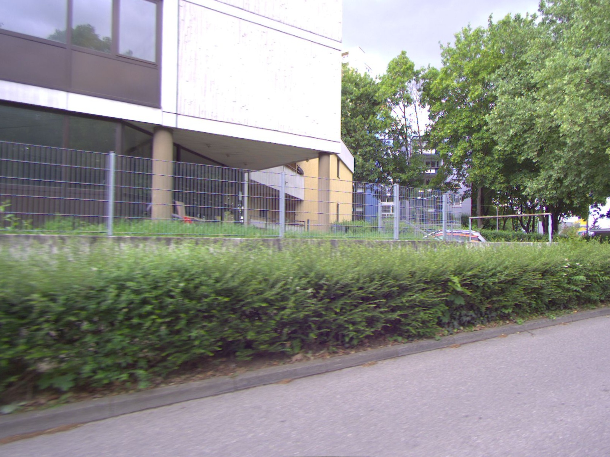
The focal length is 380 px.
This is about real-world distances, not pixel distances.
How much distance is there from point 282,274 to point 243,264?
42 centimetres

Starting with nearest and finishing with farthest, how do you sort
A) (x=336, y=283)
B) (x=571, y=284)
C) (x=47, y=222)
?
(x=336, y=283) → (x=571, y=284) → (x=47, y=222)

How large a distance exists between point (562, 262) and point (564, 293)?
0.86m

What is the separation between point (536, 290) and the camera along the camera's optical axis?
618cm

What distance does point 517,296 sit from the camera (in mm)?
5762

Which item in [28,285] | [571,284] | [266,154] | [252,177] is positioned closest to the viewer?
[28,285]

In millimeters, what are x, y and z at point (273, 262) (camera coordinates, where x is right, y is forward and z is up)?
(-347, 4281, -369)

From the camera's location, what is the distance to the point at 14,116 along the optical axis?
8048 mm

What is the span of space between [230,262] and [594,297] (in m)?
7.63

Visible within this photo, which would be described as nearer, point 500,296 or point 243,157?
point 500,296

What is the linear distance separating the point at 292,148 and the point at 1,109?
6.11m

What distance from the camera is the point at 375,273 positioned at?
4.53m

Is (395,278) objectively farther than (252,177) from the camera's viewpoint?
No

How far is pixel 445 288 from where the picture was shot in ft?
16.8

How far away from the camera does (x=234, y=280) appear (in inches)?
149

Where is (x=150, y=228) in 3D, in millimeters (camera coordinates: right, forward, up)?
(-2422, 6113, 0)

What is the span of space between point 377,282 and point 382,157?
3226 centimetres

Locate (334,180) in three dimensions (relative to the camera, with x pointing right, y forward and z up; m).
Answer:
(1.80, 22.64, 2.78)

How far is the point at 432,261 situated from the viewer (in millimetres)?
5044

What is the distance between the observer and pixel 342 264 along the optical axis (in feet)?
14.7

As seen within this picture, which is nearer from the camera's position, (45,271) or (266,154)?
(45,271)

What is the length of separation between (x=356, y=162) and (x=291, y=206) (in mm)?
13216

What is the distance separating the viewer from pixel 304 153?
10845mm
